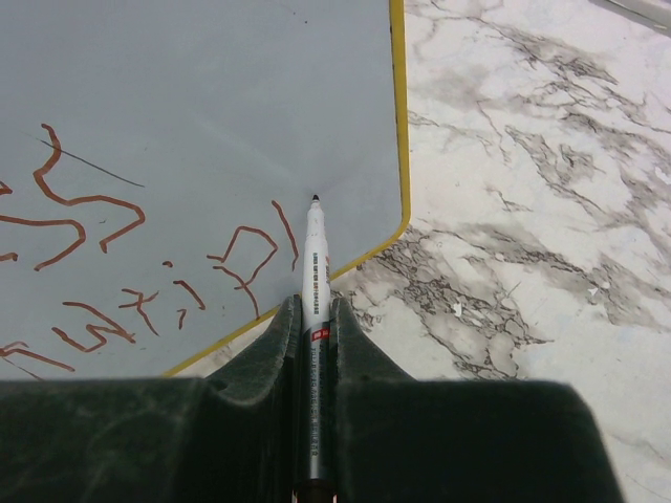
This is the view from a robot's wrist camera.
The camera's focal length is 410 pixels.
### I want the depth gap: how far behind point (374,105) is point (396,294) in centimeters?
I'd say 9.4 centimetres.

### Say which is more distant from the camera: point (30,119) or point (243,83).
Probably point (243,83).

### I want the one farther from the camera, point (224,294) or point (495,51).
The farther one is point (495,51).

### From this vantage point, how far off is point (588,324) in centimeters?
24.9 centimetres.

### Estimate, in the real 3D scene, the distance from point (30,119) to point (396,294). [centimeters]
Close to 20.6 centimetres.

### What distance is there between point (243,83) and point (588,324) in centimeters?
Best guess: 23.8 centimetres.

